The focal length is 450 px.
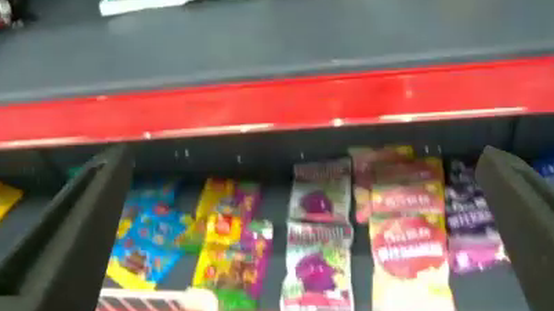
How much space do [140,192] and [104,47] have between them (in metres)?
0.429

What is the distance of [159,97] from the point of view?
374mm

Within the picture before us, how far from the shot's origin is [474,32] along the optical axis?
13.88 inches

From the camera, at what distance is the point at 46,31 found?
20.34 inches

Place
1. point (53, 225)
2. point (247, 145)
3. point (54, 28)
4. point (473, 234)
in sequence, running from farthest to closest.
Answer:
point (247, 145) > point (473, 234) > point (54, 28) > point (53, 225)

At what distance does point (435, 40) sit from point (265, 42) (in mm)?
141

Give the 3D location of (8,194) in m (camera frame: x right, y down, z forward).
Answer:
(-0.604, 0.088, 0.997)

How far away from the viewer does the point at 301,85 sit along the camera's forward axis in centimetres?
35.1

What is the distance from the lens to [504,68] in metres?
0.326

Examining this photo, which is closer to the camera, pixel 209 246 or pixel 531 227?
pixel 531 227

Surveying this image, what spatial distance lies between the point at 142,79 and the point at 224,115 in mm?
80

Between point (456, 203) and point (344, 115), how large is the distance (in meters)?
0.436

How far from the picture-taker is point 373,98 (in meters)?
0.347

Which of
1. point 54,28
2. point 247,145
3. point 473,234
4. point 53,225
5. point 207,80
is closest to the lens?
point 53,225

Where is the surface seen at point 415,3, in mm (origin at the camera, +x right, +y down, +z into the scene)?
(121, -133, 405)

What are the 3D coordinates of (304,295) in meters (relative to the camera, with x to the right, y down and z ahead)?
(0.039, 0.203, 0.643)

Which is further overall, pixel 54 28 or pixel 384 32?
pixel 54 28

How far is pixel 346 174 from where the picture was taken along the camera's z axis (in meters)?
0.785

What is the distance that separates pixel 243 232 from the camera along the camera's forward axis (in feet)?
2.423

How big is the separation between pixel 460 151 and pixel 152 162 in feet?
1.863

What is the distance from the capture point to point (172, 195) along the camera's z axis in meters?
0.825

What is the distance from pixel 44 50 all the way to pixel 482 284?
0.628 meters

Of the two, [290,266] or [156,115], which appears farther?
[290,266]
